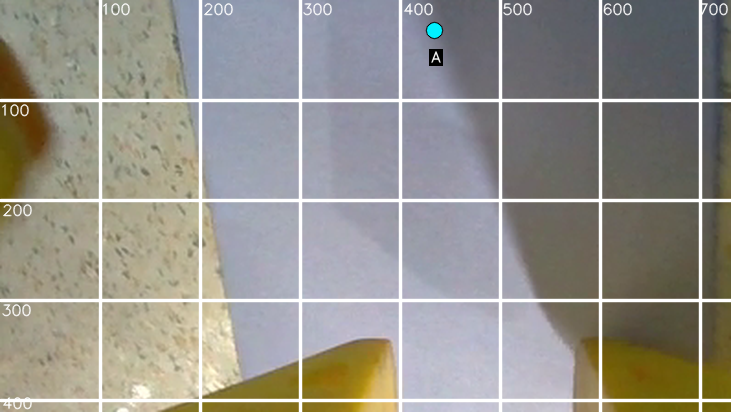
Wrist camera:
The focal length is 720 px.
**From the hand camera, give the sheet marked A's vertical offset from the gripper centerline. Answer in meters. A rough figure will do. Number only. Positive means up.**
+0.04

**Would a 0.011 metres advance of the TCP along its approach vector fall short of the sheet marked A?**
yes

